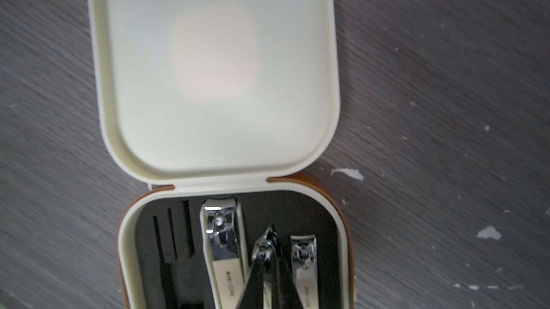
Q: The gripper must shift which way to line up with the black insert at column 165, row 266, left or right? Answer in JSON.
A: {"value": "left"}
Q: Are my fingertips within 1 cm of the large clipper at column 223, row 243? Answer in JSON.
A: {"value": false}
